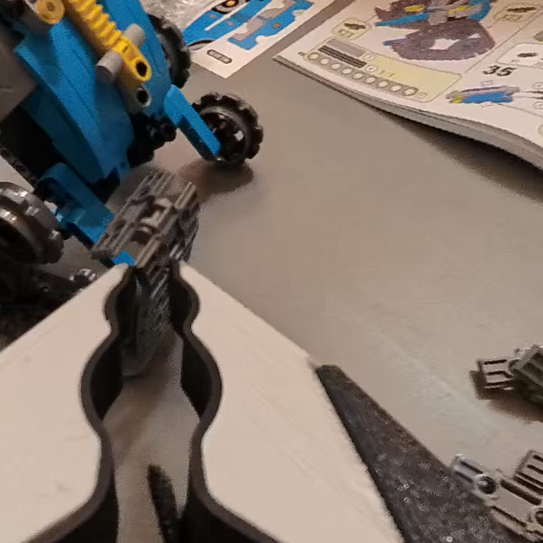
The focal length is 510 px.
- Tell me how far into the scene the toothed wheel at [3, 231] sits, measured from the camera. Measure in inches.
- 6.3 in
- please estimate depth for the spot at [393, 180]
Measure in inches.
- 10.5 in
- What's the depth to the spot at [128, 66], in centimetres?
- 17.2 cm
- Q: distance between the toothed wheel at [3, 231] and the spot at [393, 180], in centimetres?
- 18.0 cm
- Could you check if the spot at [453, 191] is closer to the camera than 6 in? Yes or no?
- no
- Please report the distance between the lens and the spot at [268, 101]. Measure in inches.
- 12.1 in
